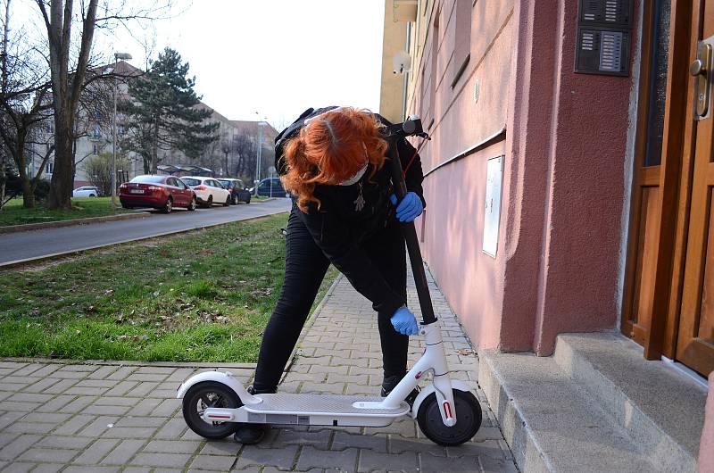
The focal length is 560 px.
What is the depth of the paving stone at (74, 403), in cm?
320.9
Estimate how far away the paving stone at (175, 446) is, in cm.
273.6
